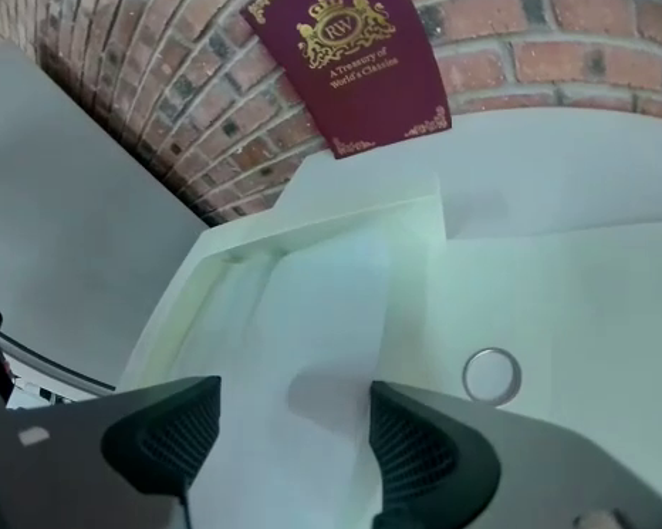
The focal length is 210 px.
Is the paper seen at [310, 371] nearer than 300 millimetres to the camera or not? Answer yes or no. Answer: Yes.
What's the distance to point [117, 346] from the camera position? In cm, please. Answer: The estimated depth of point [117, 346] from the camera is 30.8 centimetres.
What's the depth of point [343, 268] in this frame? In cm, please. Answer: In camera coordinates, point [343, 268] has a depth of 16.4 centimetres.
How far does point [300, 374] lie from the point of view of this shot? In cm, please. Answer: Point [300, 374] sits 12.4 centimetres from the camera.
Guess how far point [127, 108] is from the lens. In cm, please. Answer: In camera coordinates, point [127, 108] has a depth of 29.3 centimetres.
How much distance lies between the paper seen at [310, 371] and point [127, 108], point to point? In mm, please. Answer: From the paper seen at [310, 371] to point [127, 108] it is 639 millimetres.
